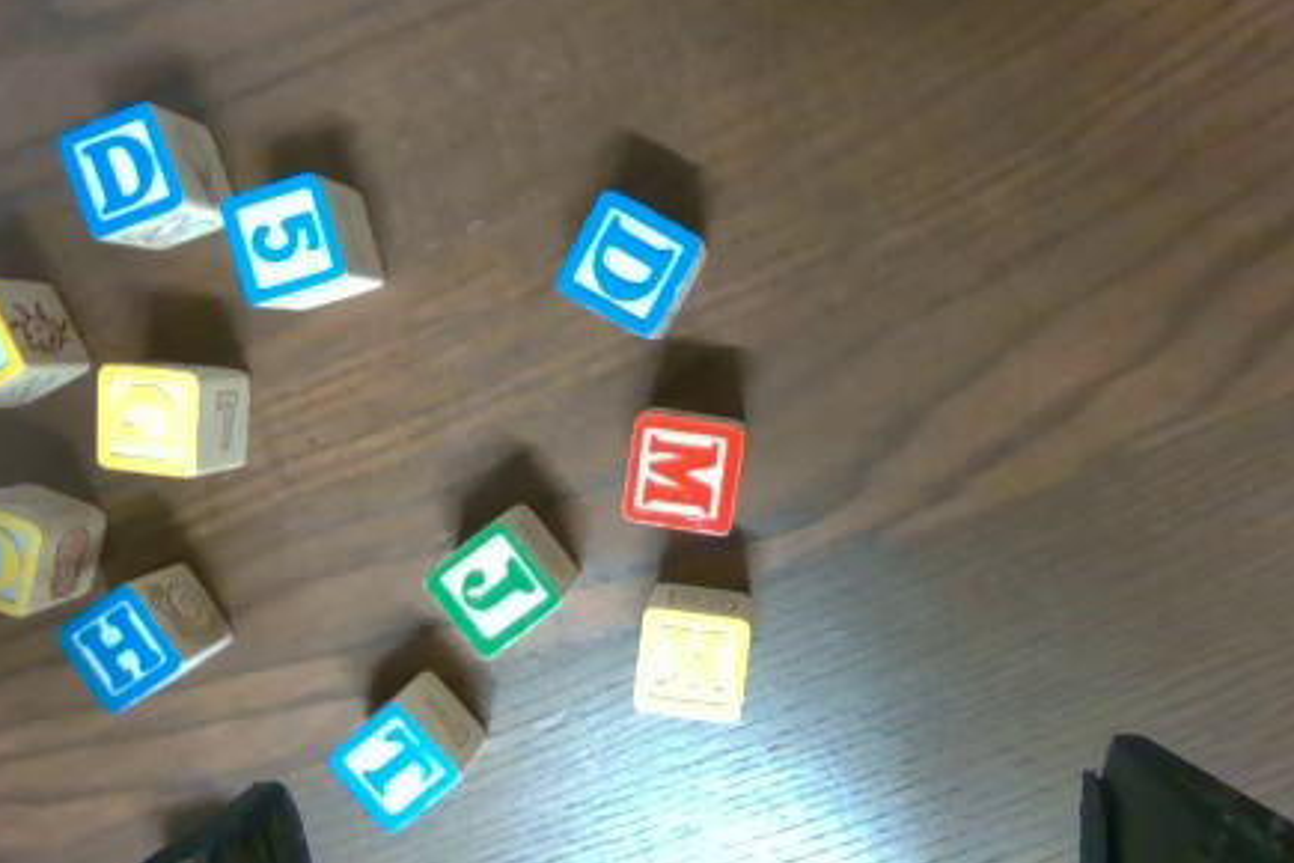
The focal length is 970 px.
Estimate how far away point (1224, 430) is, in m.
0.281
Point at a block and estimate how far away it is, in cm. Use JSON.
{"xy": [400, 763], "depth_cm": 28.3}
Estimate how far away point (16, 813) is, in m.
0.331
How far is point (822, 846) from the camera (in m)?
0.308
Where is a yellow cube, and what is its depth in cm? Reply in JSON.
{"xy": [176, 409], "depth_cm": 27.5}
